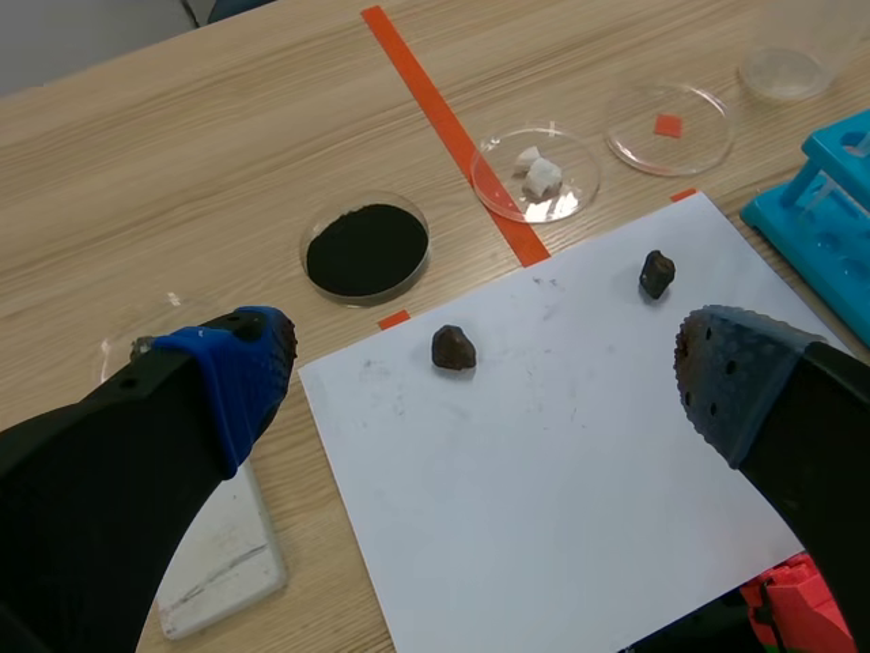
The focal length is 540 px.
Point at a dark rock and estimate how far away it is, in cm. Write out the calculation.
Pixel: (454, 353)
Opposite edges: (454, 327), (454, 369)
Size in pixels = 369 - 327 = 42 px
Real size: about 2.5 cm
Depth = focal length * real size / size in pixels = 540 * 2.5 / 42 = 32.1 cm
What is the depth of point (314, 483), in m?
0.301
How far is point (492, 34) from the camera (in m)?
0.471
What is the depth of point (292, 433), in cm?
31.6
